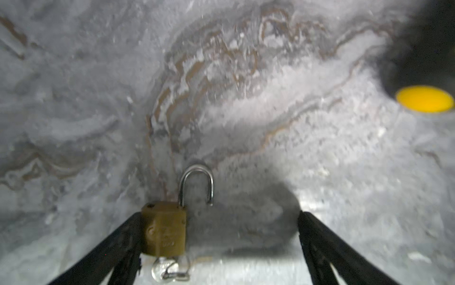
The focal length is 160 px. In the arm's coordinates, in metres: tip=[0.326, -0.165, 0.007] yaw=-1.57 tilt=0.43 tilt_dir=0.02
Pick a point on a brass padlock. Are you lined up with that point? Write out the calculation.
Brass padlock: pixel (163, 215)
Where the gripper would land: (222, 221)
Error right in the image: about -0.032 m
Error up in the image: about 0.010 m
Image right, in the arm's axes = (cos(yaw), sin(yaw)) = (cos(-1.57), sin(-1.57)) = (0.001, -1.000)
Image up, in the arm's axes = (-sin(yaw), cos(yaw)) = (1.000, 0.001)
Move = error right * image right + error up * image up = -0.032 * (0.001, -1.000) + 0.010 * (1.000, 0.001) = (0.010, 0.032) m
Target = tip + move = (0.326, -0.165) + (0.010, 0.032) = (0.336, -0.133) m
Distance to move = sqrt(0.010^2 + 0.032^2) = 0.034 m
Lined up (within 0.02 m)? 0.034 >= 0.02, so no
